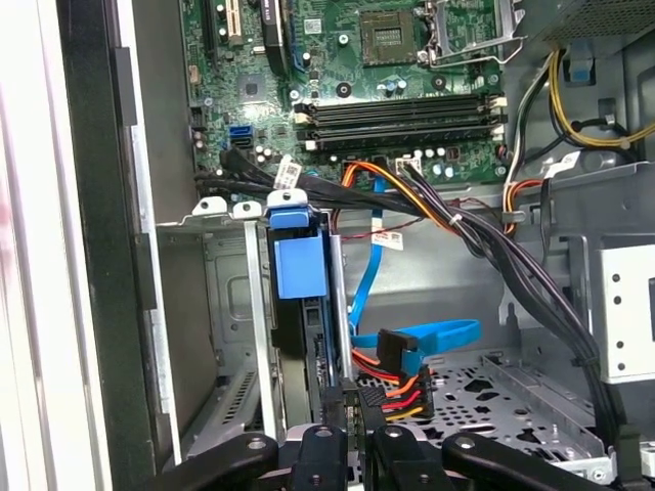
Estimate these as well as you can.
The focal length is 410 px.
* **farther object (pixel (244, 444) | pixel (113, 408)):** pixel (113, 408)
* **d(pixel (417, 280), pixel (517, 340)) (m):** 0.099
* **estimated depth of pixel (332, 428) (m):** 0.115
